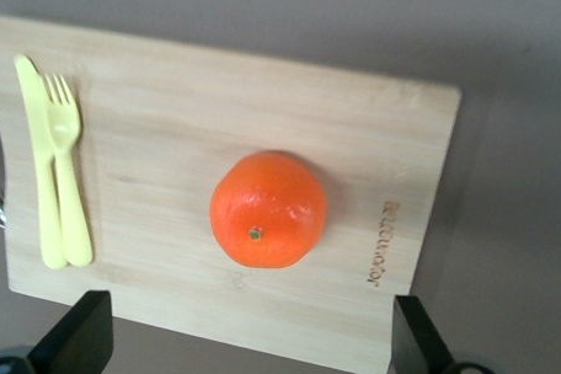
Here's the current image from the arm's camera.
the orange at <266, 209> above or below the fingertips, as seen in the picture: above
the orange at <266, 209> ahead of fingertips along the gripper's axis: 125 mm
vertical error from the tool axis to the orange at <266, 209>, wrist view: 10 mm up
